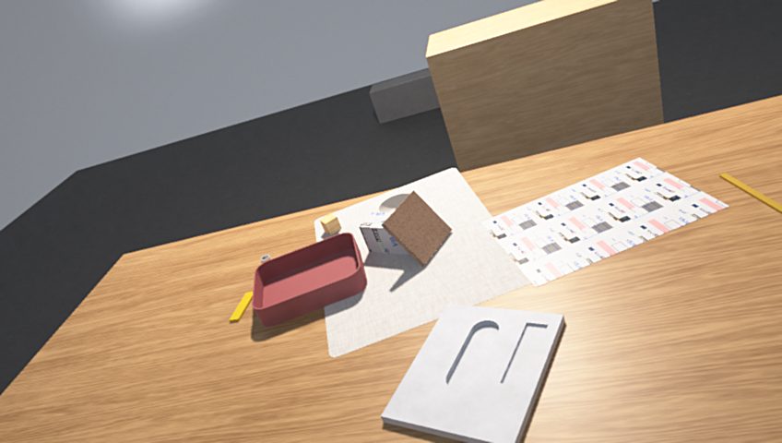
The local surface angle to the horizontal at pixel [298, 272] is 1°.
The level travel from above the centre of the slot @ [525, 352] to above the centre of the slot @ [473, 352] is 6.4 cm.
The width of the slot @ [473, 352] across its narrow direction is 3.7 cm.
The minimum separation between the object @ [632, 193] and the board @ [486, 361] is 5.9 cm.
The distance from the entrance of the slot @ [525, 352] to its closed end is 0.4 cm.
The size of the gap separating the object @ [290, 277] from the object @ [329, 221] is 7.7 cm.
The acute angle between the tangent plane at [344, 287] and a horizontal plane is 90°.
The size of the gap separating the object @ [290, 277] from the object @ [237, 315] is 1.4 cm.
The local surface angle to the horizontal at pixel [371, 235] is 90°.
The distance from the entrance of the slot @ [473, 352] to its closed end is 0.7 cm.
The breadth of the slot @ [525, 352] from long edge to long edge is 2.8 cm.
